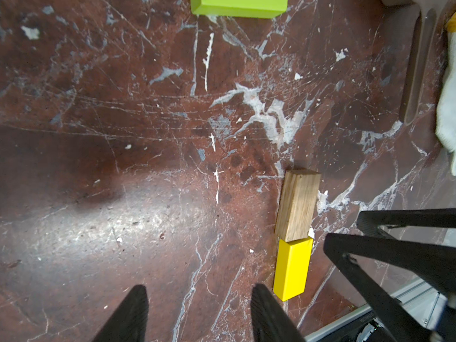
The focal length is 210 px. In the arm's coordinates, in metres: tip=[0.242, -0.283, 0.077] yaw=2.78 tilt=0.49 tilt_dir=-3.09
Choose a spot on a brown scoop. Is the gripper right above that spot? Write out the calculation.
Brown scoop: pixel (421, 56)
Going straight down, the gripper lands at: (158, 225)
Error right in the image ~ 0.246 m
Error up in the image ~ 0.118 m
Image right, in the arm's axes = (cos(yaw), sin(yaw)) = (cos(2.78), sin(2.78)) = (-0.935, 0.354)
Image up, in the arm's axes = (-sin(yaw), cos(yaw)) = (-0.354, -0.935)
Move = error right * image right + error up * image up = 0.246 * (-0.935, 0.354) + 0.118 * (-0.354, -0.935) = (-0.272, -0.023) m
Goal = tip + move = (0.242, -0.283) + (-0.272, -0.023) = (-0.030, -0.306) m
Length of the move = sqrt((-0.272)**2 + (-0.023)**2) = 0.273 m
Lined up (within 0.02 m)? 0.273 >= 0.02, so no
